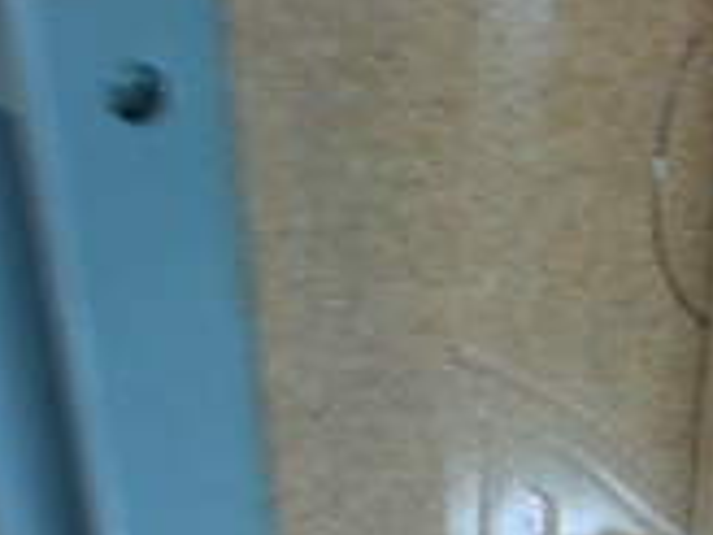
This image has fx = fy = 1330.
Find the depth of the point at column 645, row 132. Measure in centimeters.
27.9
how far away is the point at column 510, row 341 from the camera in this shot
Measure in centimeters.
28.3
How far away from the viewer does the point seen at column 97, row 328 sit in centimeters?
15.2
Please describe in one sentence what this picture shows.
The picture is a blurry close-up of a tan, speckled surface beside a blue piece with a dark round hole, with a thin dark curved line at the right and a shiny, clear-looking item at the lower right.
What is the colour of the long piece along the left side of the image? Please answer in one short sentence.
The piece is blue.
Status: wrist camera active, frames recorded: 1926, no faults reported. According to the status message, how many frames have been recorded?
1926 frames
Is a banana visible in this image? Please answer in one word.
No
